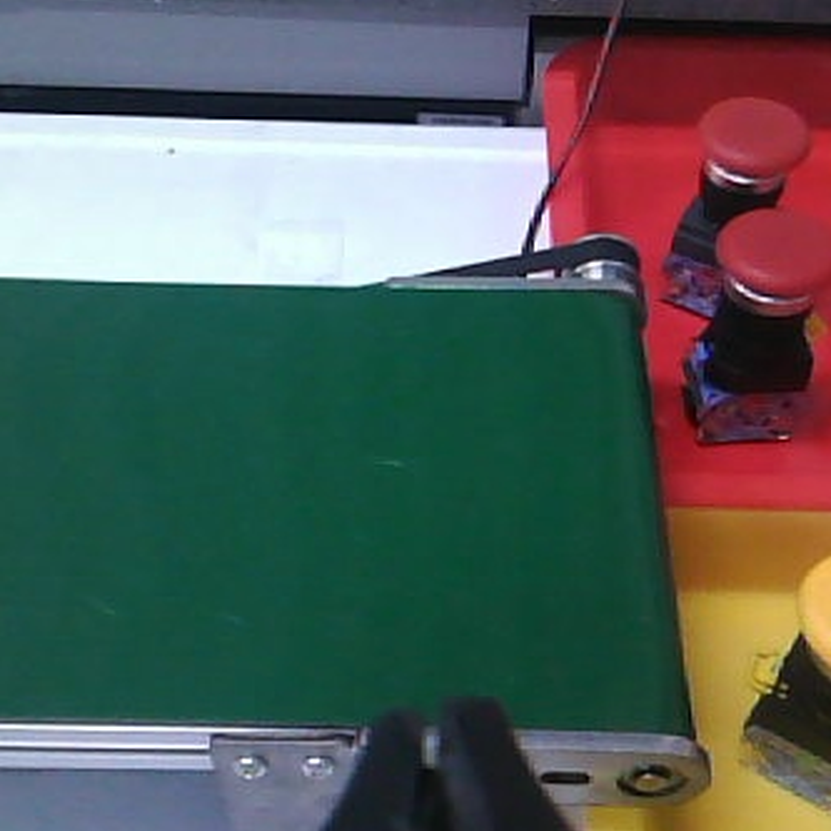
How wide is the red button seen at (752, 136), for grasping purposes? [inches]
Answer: Around 1.4 inches
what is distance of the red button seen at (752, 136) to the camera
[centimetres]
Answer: Around 41.2 centimetres
